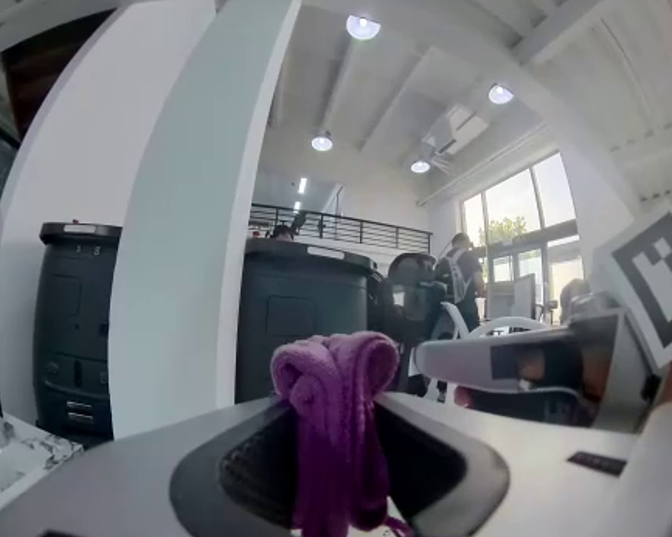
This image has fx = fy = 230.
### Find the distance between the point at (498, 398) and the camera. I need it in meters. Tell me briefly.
Somewhere near 0.127 m.

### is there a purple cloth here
yes

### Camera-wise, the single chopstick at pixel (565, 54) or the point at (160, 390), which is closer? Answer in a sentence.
There isn't a single chopstick in this view.

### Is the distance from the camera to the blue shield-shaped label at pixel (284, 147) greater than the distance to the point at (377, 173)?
I can't find the blue shield-shaped label in this picture.

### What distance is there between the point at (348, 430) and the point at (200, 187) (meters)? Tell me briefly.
Looks like 0.457 m.

